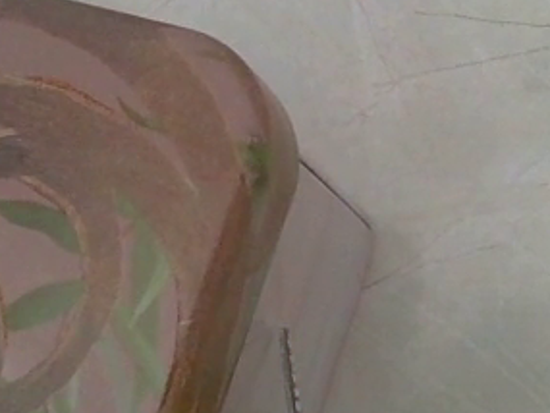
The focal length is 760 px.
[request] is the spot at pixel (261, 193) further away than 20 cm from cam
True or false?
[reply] False
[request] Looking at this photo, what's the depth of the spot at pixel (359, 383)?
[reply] I'd estimate 15.7 cm.
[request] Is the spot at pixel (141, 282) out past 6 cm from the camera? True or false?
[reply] True
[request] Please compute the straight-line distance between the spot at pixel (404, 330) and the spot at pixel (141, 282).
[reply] The distance is about 8.6 cm.
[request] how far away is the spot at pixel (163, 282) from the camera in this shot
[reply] The camera is 8.3 cm from the spot at pixel (163, 282).
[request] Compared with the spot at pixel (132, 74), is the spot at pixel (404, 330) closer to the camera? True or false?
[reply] False
